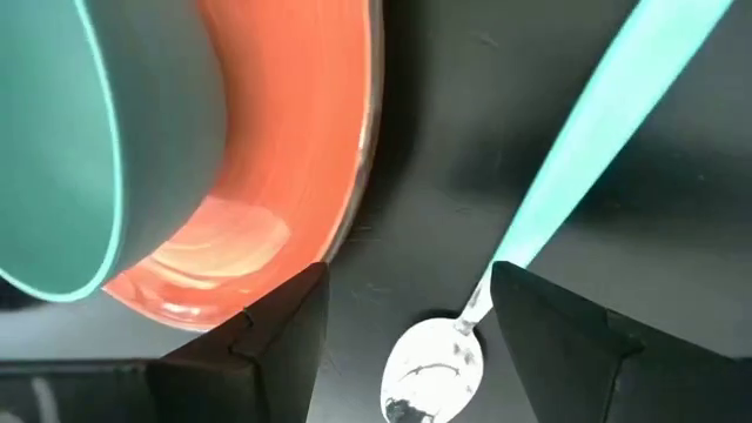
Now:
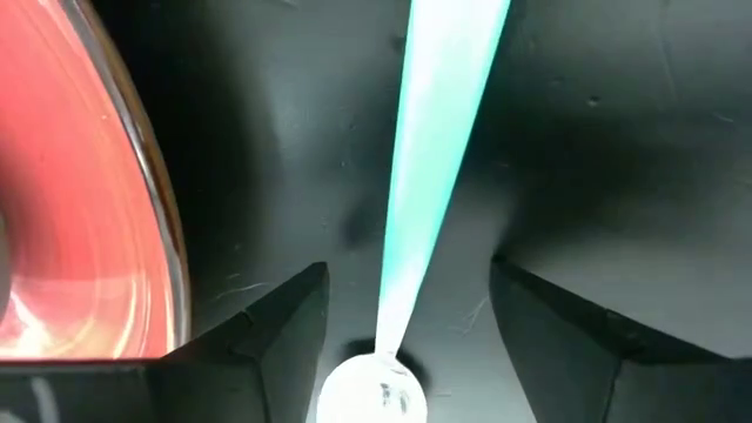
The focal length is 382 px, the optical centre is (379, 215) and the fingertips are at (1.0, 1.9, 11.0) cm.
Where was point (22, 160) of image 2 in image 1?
[263, 93]
